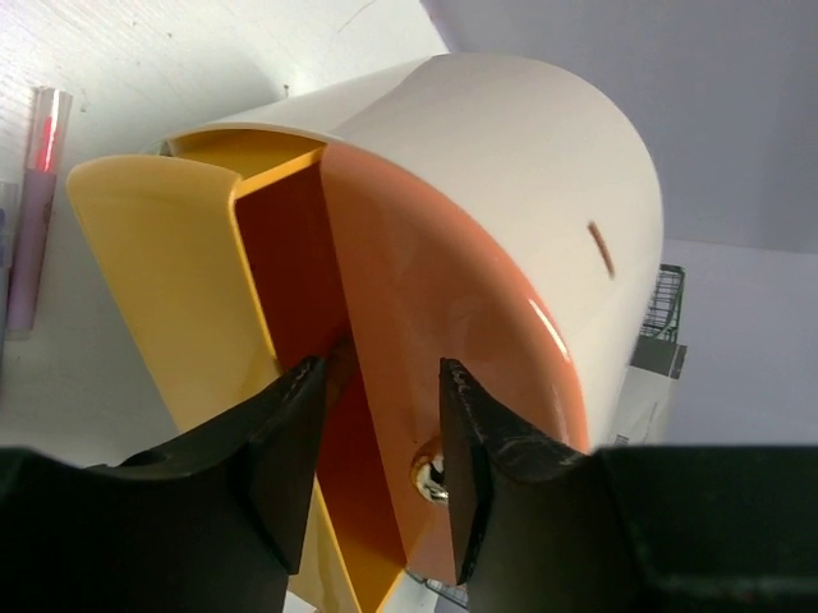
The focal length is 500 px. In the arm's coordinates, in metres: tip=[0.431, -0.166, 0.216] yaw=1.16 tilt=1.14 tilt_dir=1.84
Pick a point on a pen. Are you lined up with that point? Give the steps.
Pen: pixel (53, 107)
Going straight down, the gripper lands at: (47, 288)
Offset right in the picture: about 0.015 m
Offset up in the picture: about 0.085 m
Picture right, in the arm's axes = (cos(yaw), sin(yaw)) = (cos(1.16), sin(1.16)) = (0.399, 0.917)
Picture up, in the arm's axes = (-sin(yaw), cos(yaw)) = (-0.917, 0.399)
Move = offset right * picture right + offset up * picture up = 0.015 * (0.399, 0.917) + 0.085 * (-0.917, 0.399) = (-0.072, 0.048) m
New position = tip + move = (0.431, -0.166) + (-0.072, 0.048) = (0.359, -0.118) m
Distance to move = sqrt((-0.072)^2 + 0.048^2) = 0.087 m
Lined up (within 0.02 m)? 0.087 >= 0.02, so no
